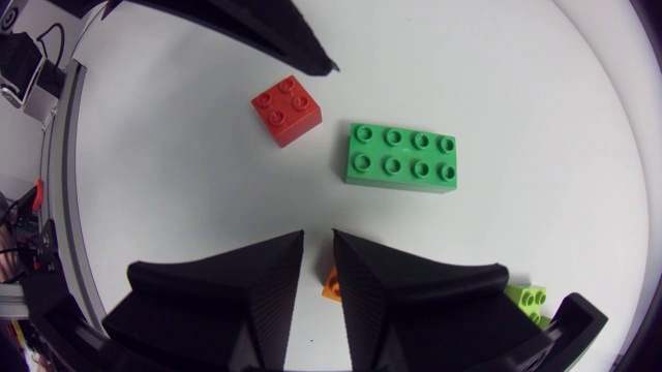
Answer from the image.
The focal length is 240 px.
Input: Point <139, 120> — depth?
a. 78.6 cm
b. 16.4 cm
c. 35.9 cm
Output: b
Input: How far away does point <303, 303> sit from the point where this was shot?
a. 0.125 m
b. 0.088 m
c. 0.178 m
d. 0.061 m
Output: a
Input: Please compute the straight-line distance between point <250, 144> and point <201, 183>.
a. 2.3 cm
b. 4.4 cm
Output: b
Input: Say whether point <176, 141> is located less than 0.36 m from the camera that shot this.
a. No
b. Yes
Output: b
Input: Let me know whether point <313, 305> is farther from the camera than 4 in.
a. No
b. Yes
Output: b
